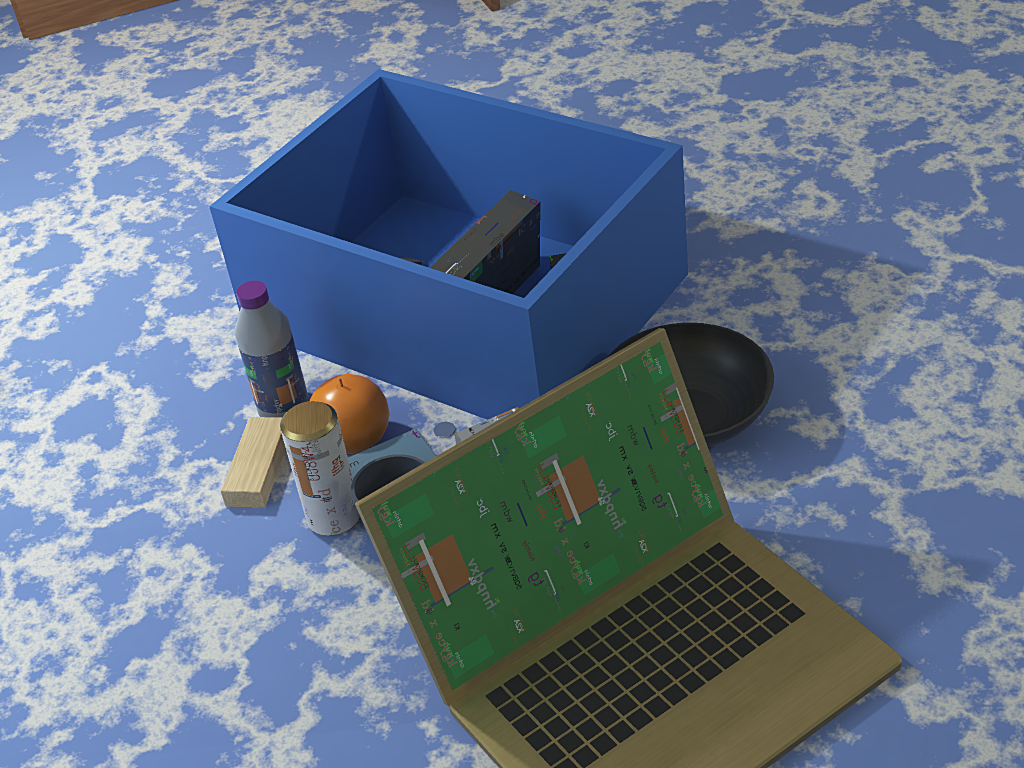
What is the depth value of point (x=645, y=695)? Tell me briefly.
It's about 4.3 ft away.
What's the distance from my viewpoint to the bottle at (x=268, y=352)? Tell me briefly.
Around 5.2 ft.
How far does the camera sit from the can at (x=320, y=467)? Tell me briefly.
About 4.7 ft.
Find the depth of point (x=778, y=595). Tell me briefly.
Depth: 4.5 ft.
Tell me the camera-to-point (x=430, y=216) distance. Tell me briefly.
About 6.2 ft.
